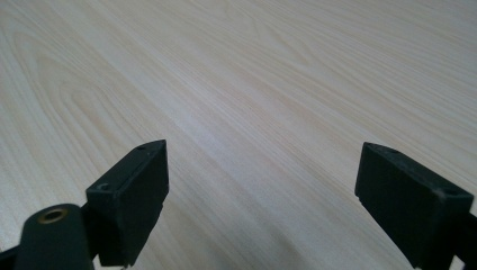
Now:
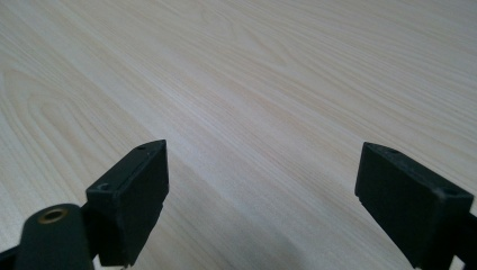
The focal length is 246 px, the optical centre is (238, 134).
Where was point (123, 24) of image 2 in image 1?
[148, 17]
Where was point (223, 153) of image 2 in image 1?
[246, 148]
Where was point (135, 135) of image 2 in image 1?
[161, 126]
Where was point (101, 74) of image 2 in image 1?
[128, 65]
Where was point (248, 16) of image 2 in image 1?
[270, 14]
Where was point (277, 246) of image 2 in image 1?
[298, 241]
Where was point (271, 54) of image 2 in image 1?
[293, 53]
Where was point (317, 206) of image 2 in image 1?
[337, 204]
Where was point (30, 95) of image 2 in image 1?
[62, 82]
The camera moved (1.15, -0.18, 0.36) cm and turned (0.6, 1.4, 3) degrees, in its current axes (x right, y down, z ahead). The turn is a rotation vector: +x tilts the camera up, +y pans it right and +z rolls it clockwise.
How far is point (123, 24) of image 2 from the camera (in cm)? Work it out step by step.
Match in image 1: (148, 17)
Lens distortion: small
Corrected for the turn = (148, 17) rotated by (-0.6, -1.4, -3) degrees = (136, 24)
Shift in x = 136 - 123 = 13 px
Pixels from centre = 136 - 238 = -102 px
Depth = (focal length * move right - pixels from centre * move ahead) / shift = (246 * 1.15 - (-102) * 0.36) / 13 = (282.9 - (-36.72)) / 13 = 319.62 / 13 = 24.6 cm
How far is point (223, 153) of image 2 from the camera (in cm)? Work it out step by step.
Match in image 1: (246, 148)
Lens distortion: small
Corrected for the turn = (246, 148) rotated by (-0.6, -1.4, -3) degrees = (241, 150)
Shift in x = 241 - 223 = 18 px
Pixels from centre = 241 - 238 = 3 px
Depth = (focal length * move right - pixels from centre * move ahead) / shift = (246 * 1.15 - 3 * 0.36) / 18 = (282.9 - 1.08) / 18 = 281.82 / 18 = 15.7 cm
